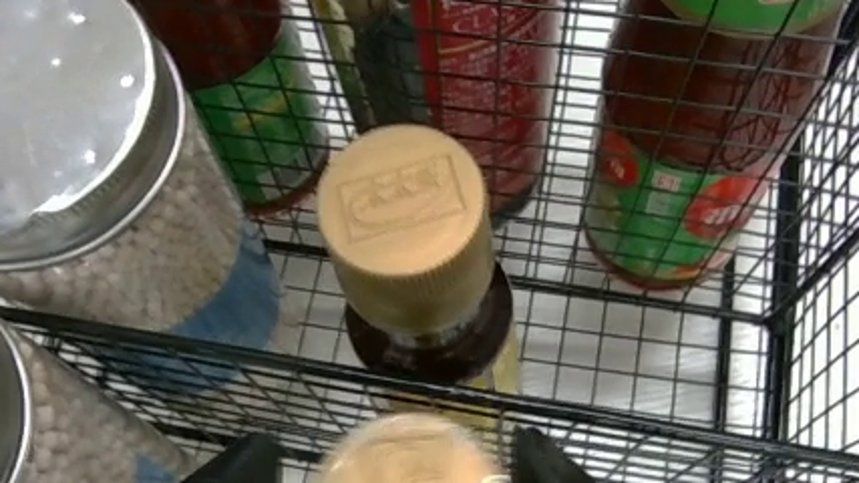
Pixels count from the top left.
Q1. Tell me the distance from the viewpoint to the brown bottle at (725,37).
A1. approx. 6.3 inches

Q2. I'm about to grab the yellow cap at (403,206). How wide is it?
A2. approx. 1.0 inches

